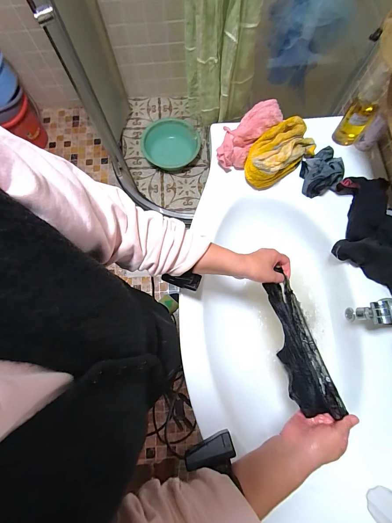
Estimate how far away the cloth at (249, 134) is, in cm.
61.2
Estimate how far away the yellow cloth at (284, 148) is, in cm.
59.8
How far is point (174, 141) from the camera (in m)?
1.574
